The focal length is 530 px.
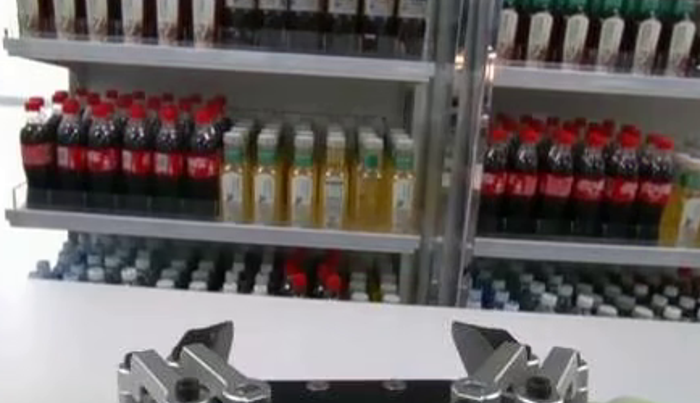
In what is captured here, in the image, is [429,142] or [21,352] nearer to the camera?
[21,352]

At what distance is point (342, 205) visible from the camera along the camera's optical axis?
3.747 ft

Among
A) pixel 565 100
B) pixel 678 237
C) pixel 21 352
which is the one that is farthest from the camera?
pixel 565 100

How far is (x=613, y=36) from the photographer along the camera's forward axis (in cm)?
113.7

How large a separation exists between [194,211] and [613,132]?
1080mm

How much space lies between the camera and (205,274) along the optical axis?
1.230m

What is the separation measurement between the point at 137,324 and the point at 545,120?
1.194 metres

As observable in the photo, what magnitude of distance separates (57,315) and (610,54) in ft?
3.710

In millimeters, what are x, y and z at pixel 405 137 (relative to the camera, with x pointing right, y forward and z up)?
(118, 1167, 138)

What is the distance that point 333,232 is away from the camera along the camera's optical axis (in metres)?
1.131

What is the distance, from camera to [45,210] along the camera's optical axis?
1.108 meters

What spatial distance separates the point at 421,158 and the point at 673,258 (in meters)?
0.575

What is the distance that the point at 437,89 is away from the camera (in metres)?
1.087

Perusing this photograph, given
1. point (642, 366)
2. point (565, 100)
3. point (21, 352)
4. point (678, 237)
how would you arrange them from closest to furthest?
1. point (21, 352)
2. point (642, 366)
3. point (678, 237)
4. point (565, 100)

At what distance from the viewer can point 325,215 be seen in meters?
1.147

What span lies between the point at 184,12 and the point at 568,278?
1.111 meters

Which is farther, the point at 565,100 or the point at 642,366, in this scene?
the point at 565,100

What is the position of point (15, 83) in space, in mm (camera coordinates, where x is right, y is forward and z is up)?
(-1085, 1644, 384)

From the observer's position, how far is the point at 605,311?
1.210 m

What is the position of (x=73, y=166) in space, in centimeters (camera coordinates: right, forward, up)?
(-59.2, 109.7, 7.4)

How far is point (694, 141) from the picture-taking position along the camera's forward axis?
1469 millimetres

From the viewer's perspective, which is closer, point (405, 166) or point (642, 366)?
point (642, 366)

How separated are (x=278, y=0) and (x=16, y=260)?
1.345 metres
